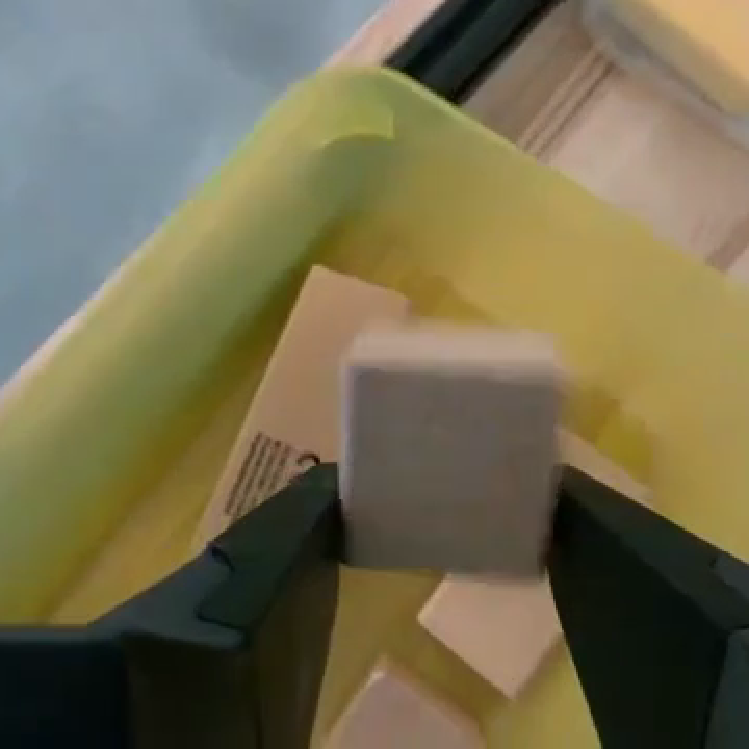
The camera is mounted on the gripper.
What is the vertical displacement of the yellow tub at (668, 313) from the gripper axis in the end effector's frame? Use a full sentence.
In the end effector frame, the vertical misalignment between the approach axis and the yellow tub is 2.1 cm up.
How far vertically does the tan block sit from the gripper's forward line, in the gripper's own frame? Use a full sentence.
Measured in the wrist cam image, the tan block's vertical distance from the end effector's aim line is 1.4 cm up.
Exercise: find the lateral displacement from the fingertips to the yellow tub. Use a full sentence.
To be in line with the yellow tub, the fingertips should slide 4.8 cm to the right.
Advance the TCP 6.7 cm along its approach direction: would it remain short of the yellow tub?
No.
